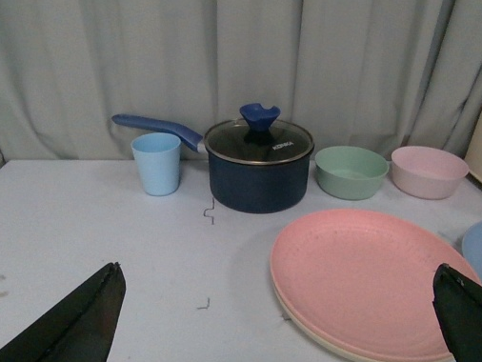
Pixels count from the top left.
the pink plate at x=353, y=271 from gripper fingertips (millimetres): 388
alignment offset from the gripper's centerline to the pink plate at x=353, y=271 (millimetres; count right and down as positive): (133, 247)
